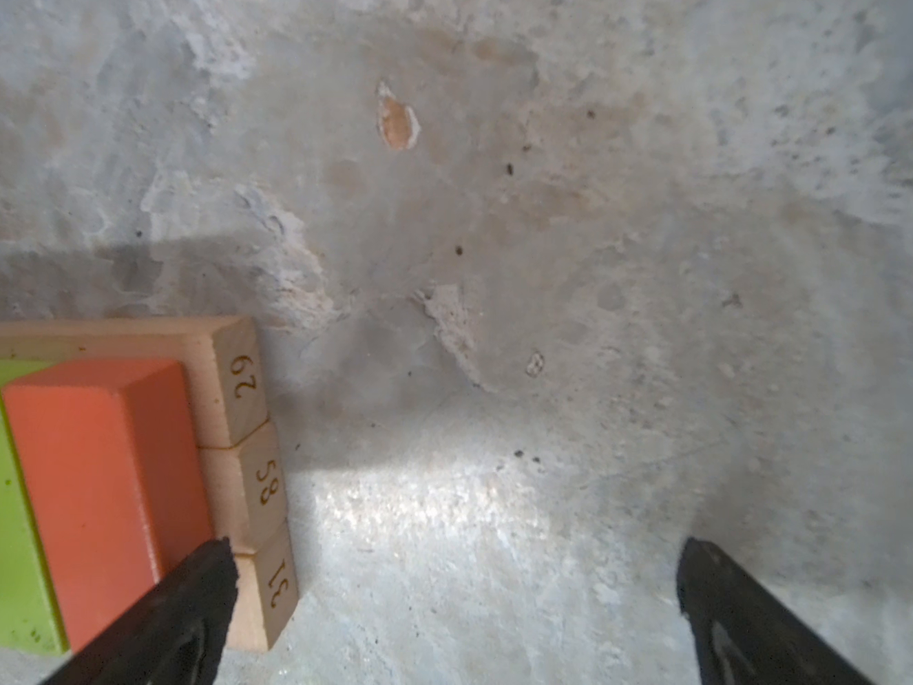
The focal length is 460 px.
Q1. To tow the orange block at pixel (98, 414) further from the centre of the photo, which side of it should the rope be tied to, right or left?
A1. left

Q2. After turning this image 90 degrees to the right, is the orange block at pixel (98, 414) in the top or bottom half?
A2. top

